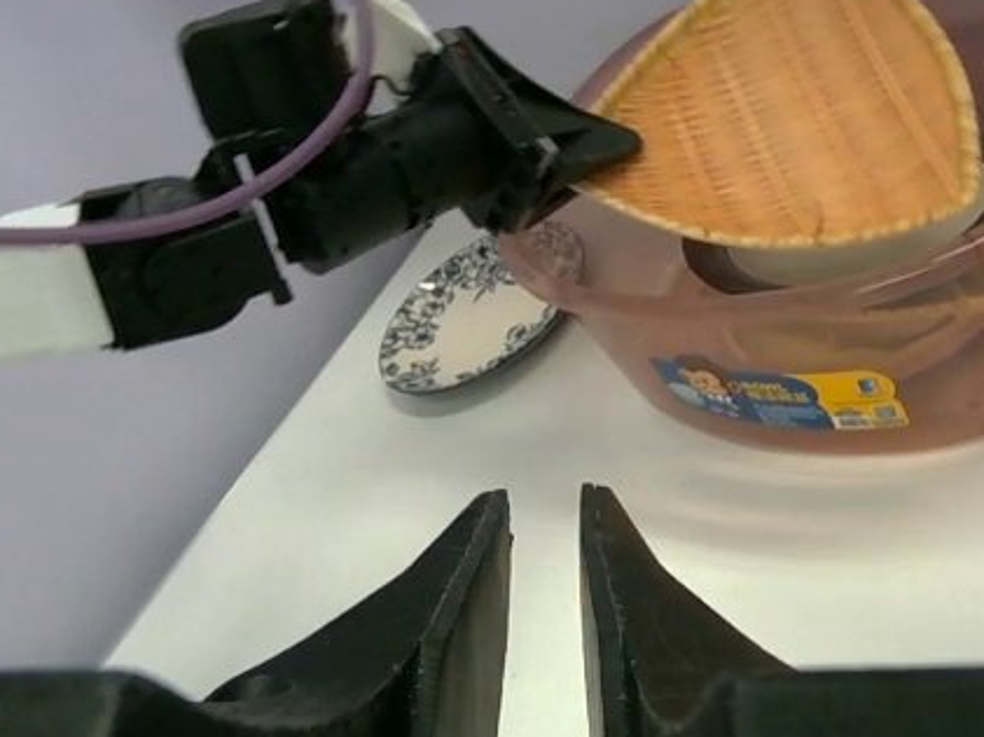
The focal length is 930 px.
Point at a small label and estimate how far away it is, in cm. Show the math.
Pixel: (777, 396)
Endpoints: (667, 385), (903, 405)
Apparent size = √((903 − 667)² + (405 − 385)²) = 237 px
Real size ≈ 13.9 cm
Distance = focal length × real size ÷ apparent size = 930 × 13.9 ÷ 237 = 54.5 cm
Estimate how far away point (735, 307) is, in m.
0.442
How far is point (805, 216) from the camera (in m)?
0.495
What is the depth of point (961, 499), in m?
0.488
